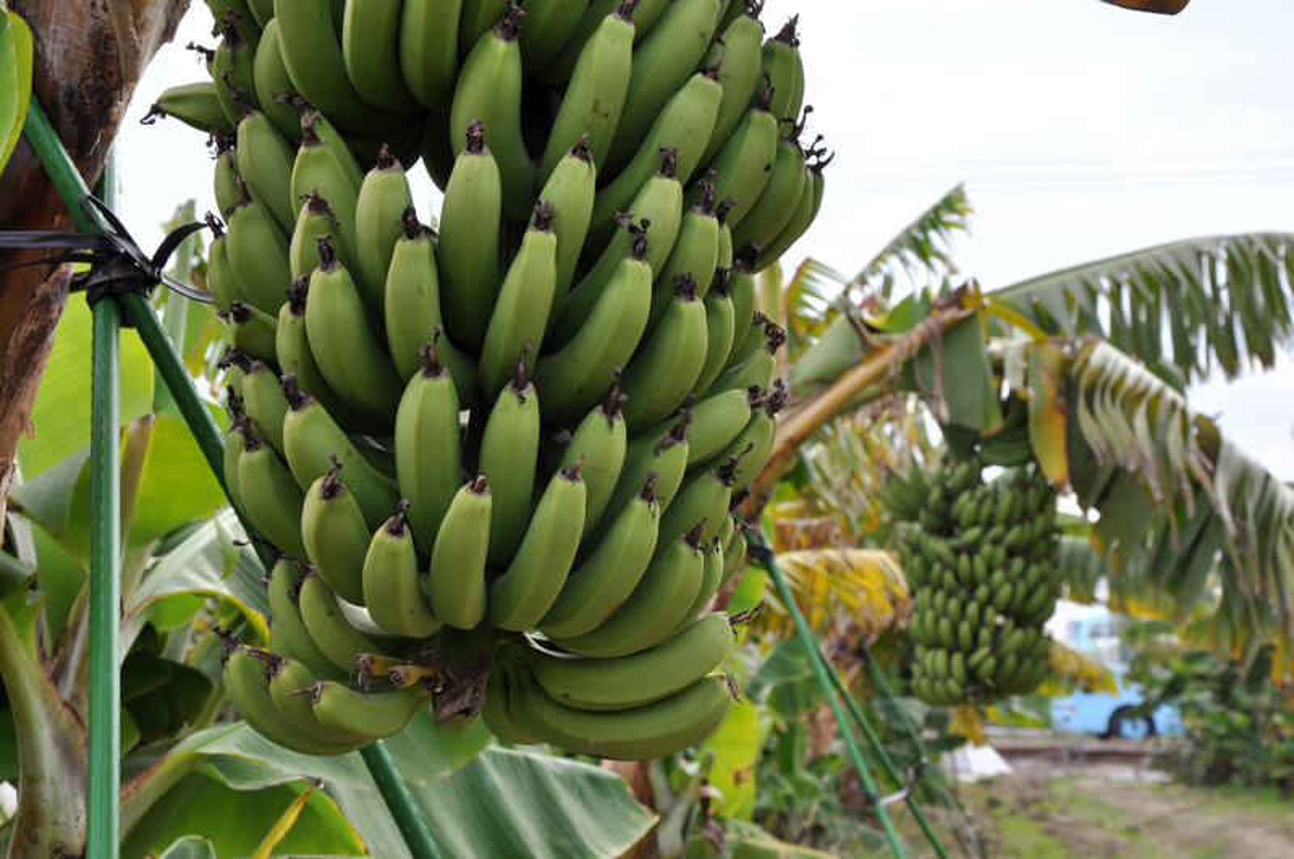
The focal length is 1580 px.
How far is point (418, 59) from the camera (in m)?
2.03
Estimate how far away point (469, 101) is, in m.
2.02
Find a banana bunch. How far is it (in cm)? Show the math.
Location: (976, 578)
Opposite edges: (972, 458), (982, 704)
Size in the image = √((982 − 972)² + (704 − 458)²) = 246 px
Real size ≈ 72.8 cm
Depth = focal length × real size / size in the image = 1580 × 72.8 / 246 = 467.6 cm
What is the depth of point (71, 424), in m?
2.53
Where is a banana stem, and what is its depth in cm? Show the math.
Location: (845, 397)
Opposite edges: (748, 503), (959, 306)
Size in the image = √((959 − 748)² + (503 − 306)²) = 289 px
Real size ≈ 68.0 cm
Depth = focal length × real size / size in the image = 1580 × 68.0 / 289 = 371.8 cm
